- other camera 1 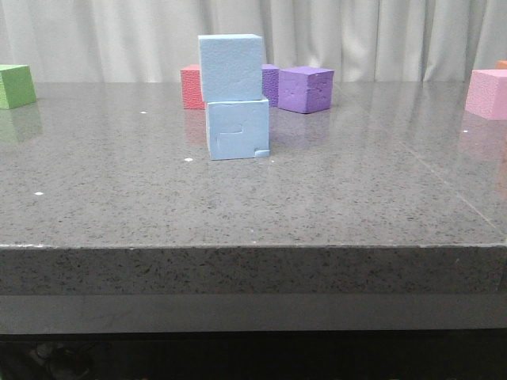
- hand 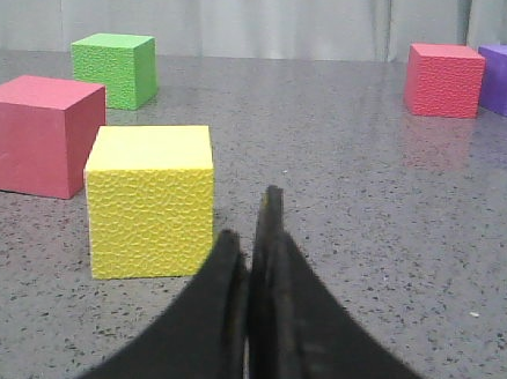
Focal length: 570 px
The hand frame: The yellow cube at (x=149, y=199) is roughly six centimetres across.
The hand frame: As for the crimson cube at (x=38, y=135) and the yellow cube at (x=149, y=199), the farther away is the crimson cube.
